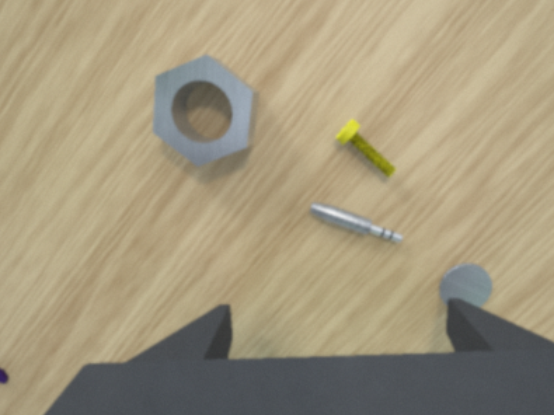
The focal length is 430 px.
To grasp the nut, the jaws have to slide left.
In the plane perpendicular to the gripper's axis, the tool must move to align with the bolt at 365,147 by 1 centimetre right and 7 centimetres up.
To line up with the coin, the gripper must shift right.
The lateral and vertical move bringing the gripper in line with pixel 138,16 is 7 centimetres left and 11 centimetres up.
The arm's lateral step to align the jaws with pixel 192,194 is 6 centimetres left.
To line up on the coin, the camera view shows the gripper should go up.
